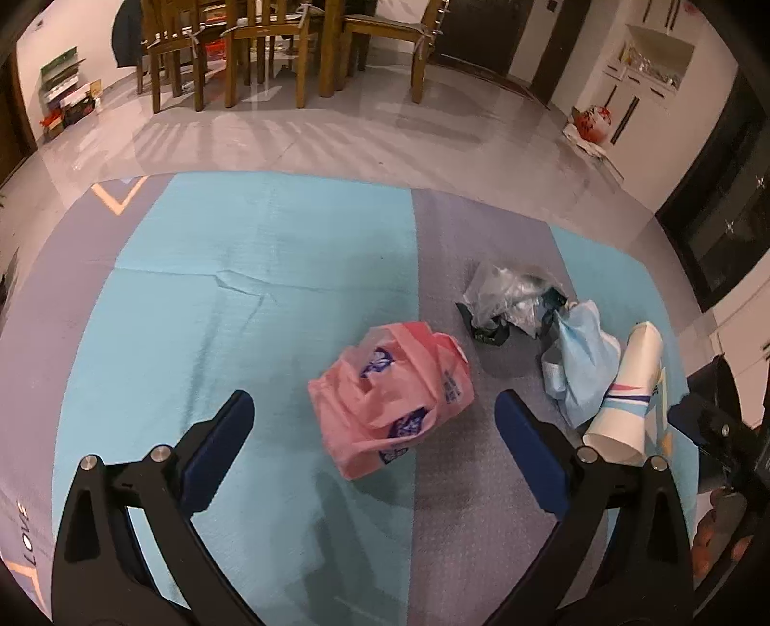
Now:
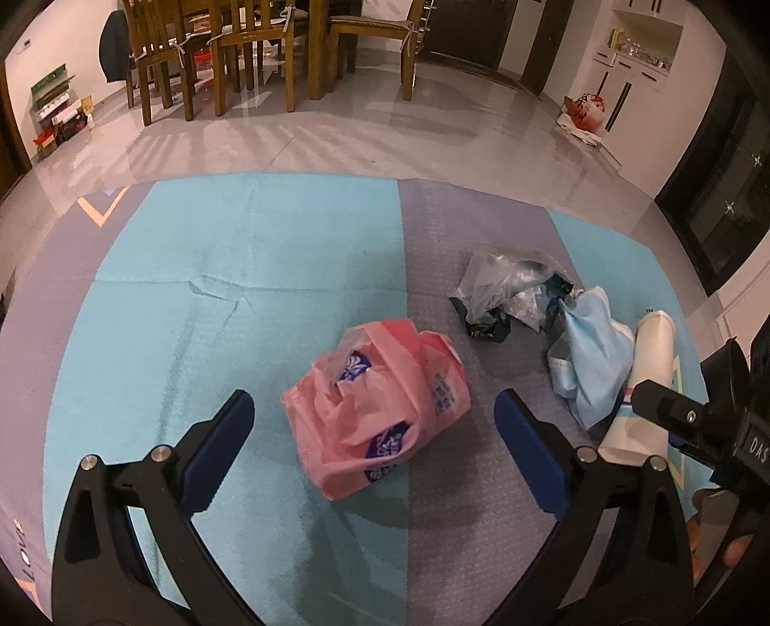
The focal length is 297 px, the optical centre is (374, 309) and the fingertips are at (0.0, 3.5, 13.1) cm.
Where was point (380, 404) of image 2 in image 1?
[403, 392]
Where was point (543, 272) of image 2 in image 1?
[541, 286]
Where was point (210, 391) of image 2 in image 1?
[237, 379]
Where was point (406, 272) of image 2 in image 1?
[418, 277]
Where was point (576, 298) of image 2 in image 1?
[569, 310]
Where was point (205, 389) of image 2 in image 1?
[232, 377]
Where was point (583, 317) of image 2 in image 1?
[575, 327]
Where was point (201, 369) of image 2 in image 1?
[228, 358]
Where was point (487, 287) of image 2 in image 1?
[491, 296]
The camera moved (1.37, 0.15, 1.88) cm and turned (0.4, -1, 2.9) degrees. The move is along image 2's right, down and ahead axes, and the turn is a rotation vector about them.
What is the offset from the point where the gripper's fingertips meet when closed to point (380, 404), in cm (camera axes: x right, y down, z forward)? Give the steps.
Match in image 1: (403, 392)
Lens distortion: small
Without the rotation = (403, 392) rotated by (-0.4, 1, -2.9) degrees = (413, 393)
Shift in x = 413 - 380 = 33 px
Pixels from centre = 413 - 374 = 39 px
Depth = (focal length * move right - pixels from centre * move ahead) / shift = (297 * 1.37 - 39 * 1.88) / 33 = (406.89 - 73.32) / 33 = 333.57 / 33 = 10.1 cm
Right of the camera = (x - centre x) * depth / focal length = (380 - 374) * 10.1 / 297 = 0.2 cm
Down from the camera = (y - centre y) * depth / focal length = (404 - 309) * 10.1 / 297 = 3.2 cm
From the fingertips = (right, down, depth) - fingertips = (0.2, 3.2, 10.1) - (0.0, 3.5, 13.1) = (0.2, -0.3, -3.0) cm
Between the fingers? maybe
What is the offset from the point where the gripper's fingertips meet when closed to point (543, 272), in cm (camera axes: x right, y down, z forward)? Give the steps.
Match in image 1: (541, 286)
Lens distortion: too large to triangulate
Estimated depth: about 15.6 cm
Right of the camera: about 10.1 cm
Down from the camera: about -2.2 cm
From the fingertips = (right, down, depth) - fingertips = (10.1, -2.2, 15.6) - (0.0, 3.5, 13.1) = (10.1, -5.7, 2.5) cm
Between the fingers? no
